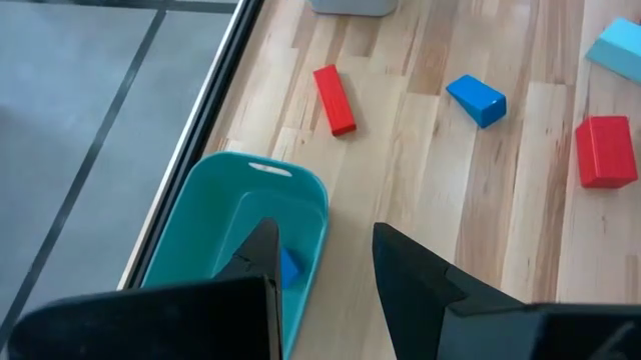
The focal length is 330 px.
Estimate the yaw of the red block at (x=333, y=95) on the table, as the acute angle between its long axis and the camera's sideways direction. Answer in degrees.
76 degrees
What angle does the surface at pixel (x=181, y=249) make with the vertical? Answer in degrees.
9 degrees
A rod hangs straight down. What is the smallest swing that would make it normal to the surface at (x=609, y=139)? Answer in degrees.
0 degrees
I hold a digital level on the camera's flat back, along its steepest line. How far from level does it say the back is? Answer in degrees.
24 degrees
